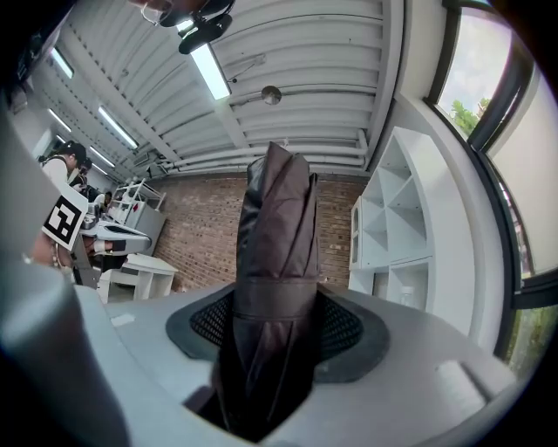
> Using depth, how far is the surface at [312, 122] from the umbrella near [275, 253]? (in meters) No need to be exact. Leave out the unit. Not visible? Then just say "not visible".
1.8
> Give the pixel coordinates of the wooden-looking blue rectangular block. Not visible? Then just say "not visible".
not visible
